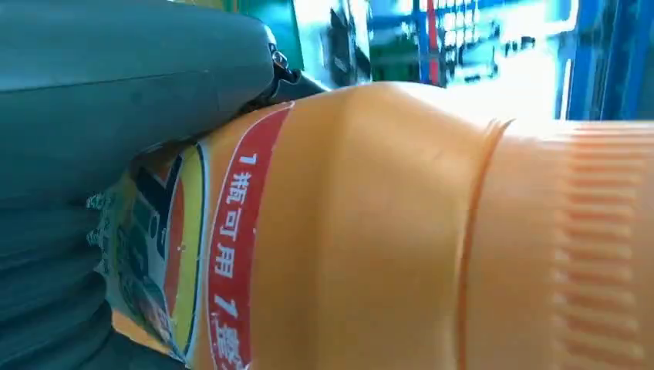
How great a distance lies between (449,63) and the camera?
10.108ft
